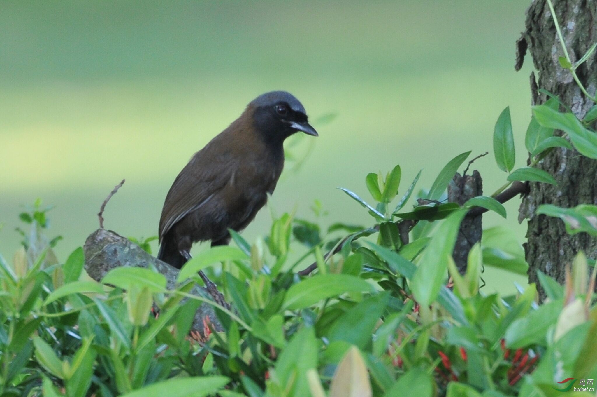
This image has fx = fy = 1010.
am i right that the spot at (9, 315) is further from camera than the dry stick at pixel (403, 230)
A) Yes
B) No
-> B) No
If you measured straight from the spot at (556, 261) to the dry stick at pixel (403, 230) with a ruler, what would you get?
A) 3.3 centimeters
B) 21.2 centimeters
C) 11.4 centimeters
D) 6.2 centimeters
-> B) 21.2 centimeters
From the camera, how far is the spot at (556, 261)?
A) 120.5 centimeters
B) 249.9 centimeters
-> A) 120.5 centimeters
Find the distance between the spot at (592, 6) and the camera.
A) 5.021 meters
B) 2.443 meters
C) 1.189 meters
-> C) 1.189 meters
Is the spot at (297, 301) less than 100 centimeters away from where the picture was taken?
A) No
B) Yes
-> B) Yes
